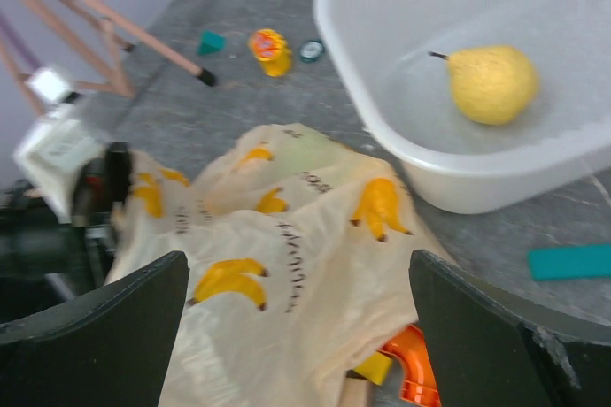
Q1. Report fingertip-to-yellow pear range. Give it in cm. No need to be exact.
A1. approximately 30 cm

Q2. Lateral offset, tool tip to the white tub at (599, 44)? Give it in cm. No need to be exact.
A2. right 30 cm

